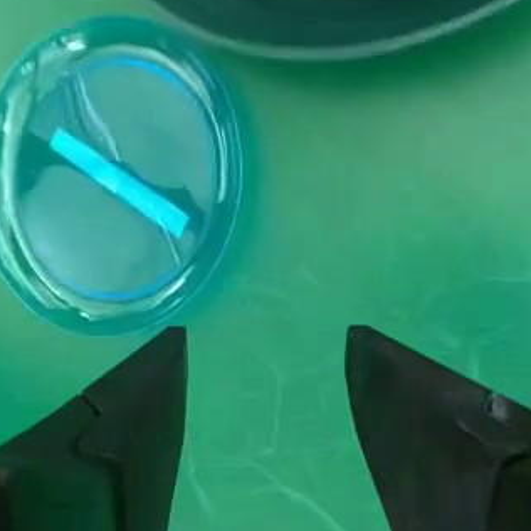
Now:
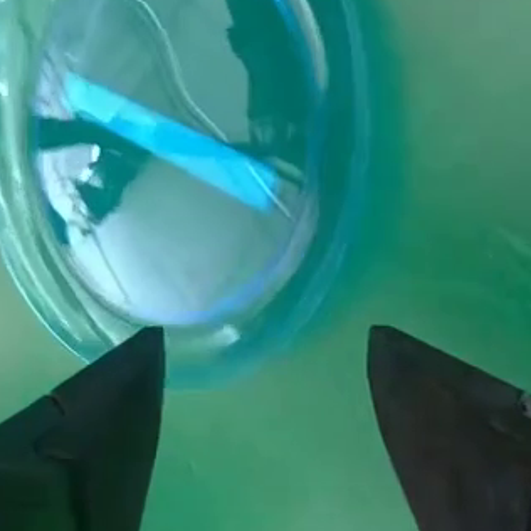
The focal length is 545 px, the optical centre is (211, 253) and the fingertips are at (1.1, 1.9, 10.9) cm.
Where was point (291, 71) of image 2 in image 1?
[205, 161]
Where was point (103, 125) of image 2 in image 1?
[74, 166]
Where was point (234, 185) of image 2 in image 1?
[161, 220]
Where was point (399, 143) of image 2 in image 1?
[256, 214]
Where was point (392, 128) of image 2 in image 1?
[254, 205]
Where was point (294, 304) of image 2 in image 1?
[179, 297]
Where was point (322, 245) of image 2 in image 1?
[207, 264]
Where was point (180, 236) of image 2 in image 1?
[118, 244]
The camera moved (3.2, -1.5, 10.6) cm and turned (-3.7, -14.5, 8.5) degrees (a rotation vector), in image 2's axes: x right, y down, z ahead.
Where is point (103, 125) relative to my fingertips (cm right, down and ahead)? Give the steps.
In image 1: (74, 166)
Lens distortion: small
With the camera's turn undone = (74, 166) rotated by (3.7, 14.5, -8.5) degrees = (200, 144)
Shift in x = 200 − 103 = 97 px
Pixels from centre = 200 − 211 = -11 px
Depth = (focal length × move right − pixels from centre × move ahead) ÷ shift = (545 × 3.2 − (-11) × 10.6) ÷ 97 = (1744 − (-116.6)) ÷ 97 = 1860.6 ÷ 97 = 19.2 cm
Right of the camera = (x − centre x) × depth ÷ focal length = (103 − 211) × 19.2 ÷ 545 = -3.8 cm
Down from the camera = (y − centre y) × depth ÷ focal length = (125 − 253) × 19.2 ÷ 545 = -4.5 cm
Offset = (right, down, depth) − fingertips = (-3.8, -4.5, 19.2) − (1.1, 1.9, 10.9) = (-4.9, -6.4, 8.3) cm
Would closing now pinch that exact spot? no
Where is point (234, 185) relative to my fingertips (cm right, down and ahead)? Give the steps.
In image 1: (161, 220)
Lens distortion: small
With the camera's turn undone = (161, 220) rotated by (3.7, 14.5, -8.5) degrees = (292, 182)
Shift in x = 292 − 234 = 58 px
Pixels from centre = 292 − 211 = 81 px
Depth = (focal length × move right − pixels from centre × move ahead) ÷ shift = (545 × 3.2 − 81 × 10.6) ÷ 58 = (1744 − 858.6) ÷ 58 = 885.4 ÷ 58 = 15.3 cm
Right of the camera = (x − centre x) × depth ÷ focal length = (234 − 211) × 15.3 ÷ 545 = 0.6 cm
Down from the camera = (y − centre y) × depth ÷ focal length = (185 − 253) × 15.3 ÷ 545 = -1.9 cm
Offset = (right, down, depth) − fingertips = (0.6, -1.9, 15.3) − (1.1, 1.9, 10.9) = (-0.5, -3.8, 4.4) cm
Would closing now pinch that exact spot? no
